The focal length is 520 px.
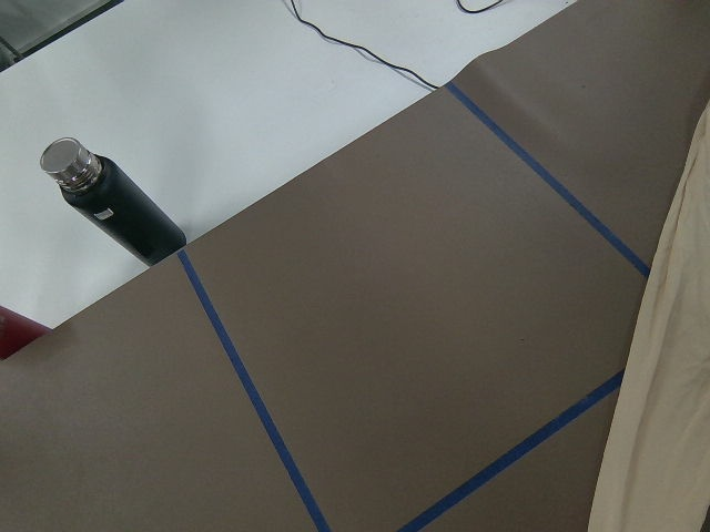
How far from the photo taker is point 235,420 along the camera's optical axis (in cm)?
53.4

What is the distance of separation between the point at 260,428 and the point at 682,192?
1.671 ft

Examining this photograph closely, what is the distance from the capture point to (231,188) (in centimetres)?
79.4

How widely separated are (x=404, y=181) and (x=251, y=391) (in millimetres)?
299

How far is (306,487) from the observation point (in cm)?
49.5

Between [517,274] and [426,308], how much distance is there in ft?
0.34

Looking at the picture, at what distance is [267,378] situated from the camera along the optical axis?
546 mm

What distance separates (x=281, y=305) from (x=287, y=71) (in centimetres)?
48.1

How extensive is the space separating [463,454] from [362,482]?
0.10 metres

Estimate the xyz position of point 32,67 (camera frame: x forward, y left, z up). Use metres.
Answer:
(1.005, 0.633, 0.397)

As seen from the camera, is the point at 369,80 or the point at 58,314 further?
the point at 369,80

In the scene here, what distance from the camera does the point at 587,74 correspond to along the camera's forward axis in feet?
2.09

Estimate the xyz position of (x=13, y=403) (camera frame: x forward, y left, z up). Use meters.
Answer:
(0.586, 0.390, -0.154)

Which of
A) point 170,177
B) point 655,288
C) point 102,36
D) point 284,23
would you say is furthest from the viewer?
point 102,36

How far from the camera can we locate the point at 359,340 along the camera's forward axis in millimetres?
546

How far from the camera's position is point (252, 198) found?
0.78 metres

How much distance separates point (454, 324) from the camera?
0.54m

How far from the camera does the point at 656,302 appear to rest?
1.659 feet

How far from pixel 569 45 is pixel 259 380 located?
0.56 m

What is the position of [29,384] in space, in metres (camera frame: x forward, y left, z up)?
(0.593, 0.377, -0.133)

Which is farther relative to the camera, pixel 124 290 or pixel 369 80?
pixel 369 80

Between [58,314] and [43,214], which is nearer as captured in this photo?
[58,314]

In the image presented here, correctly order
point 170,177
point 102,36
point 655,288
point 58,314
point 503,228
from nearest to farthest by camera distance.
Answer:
point 655,288
point 503,228
point 58,314
point 170,177
point 102,36
